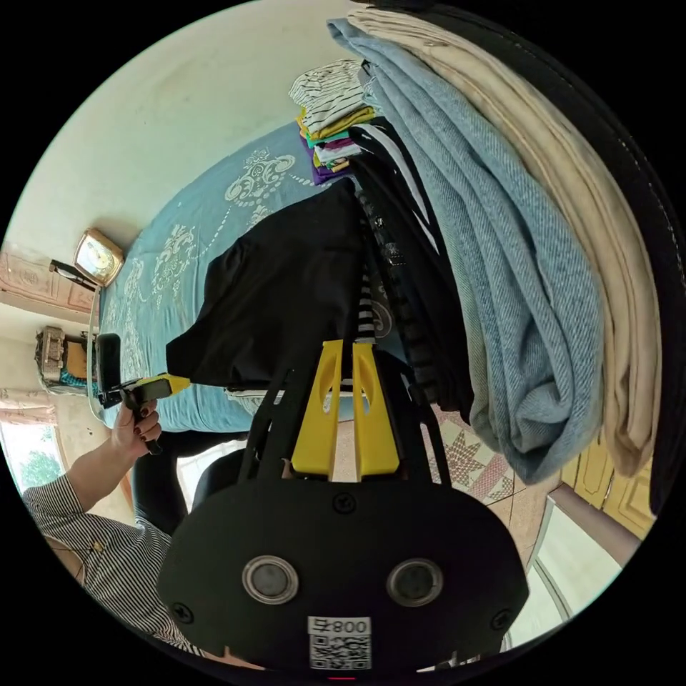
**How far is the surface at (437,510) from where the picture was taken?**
About 4.1 centimetres

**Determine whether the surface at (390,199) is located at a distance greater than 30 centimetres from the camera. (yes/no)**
No

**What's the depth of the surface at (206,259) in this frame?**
About 46.5 centimetres

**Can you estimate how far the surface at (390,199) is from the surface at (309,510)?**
About 24.2 centimetres

